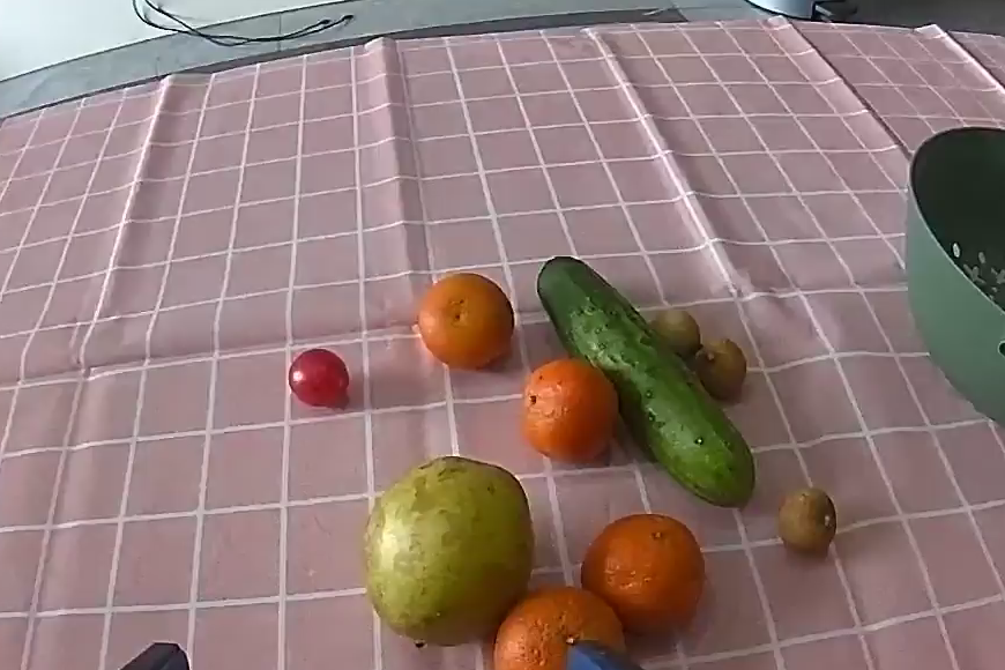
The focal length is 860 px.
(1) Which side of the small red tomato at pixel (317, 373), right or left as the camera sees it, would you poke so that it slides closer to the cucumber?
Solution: left
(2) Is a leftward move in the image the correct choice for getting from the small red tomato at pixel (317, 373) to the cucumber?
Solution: no
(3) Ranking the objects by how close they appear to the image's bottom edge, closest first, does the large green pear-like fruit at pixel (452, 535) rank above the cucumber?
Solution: yes
